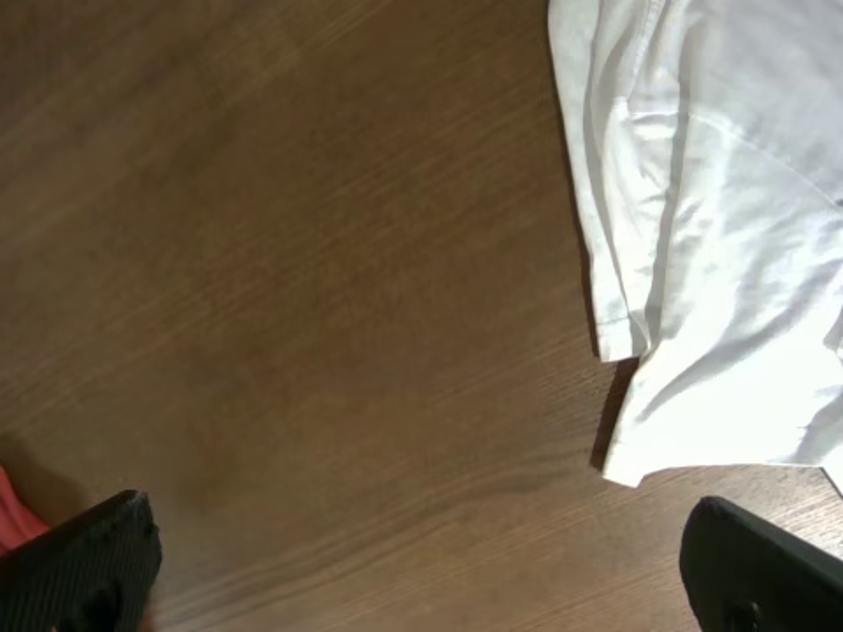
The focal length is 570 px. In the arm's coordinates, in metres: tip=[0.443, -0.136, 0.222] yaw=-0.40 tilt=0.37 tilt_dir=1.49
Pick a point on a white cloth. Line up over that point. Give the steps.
White cloth: pixel (778, 120)
Spot straight below the gripper: (469, 343)
Offset right in the image ≈ 0.154 m
Offset up in the image ≈ 0.117 m
Image right, in the arm's axes = (cos(yaw), sin(yaw)) = (cos(-0.40), sin(-0.40)) = (0.921, -0.389)
Image up, in the arm's axes = (-sin(yaw), cos(yaw)) = (0.389, 0.921)
Move = offset right × image right + offset up × image up = 0.154 × (0.921, -0.389) + 0.117 × (0.389, 0.921) = (0.187, 0.048) m
Target = tip + move = (0.443, -0.136) + (0.187, 0.048) = (0.630, -0.088) m
Length of the move = √(0.187² + 0.048²) = 0.193 m
Already lined up (within 0.02 m)? 0.193 ≥ 0.02, so no
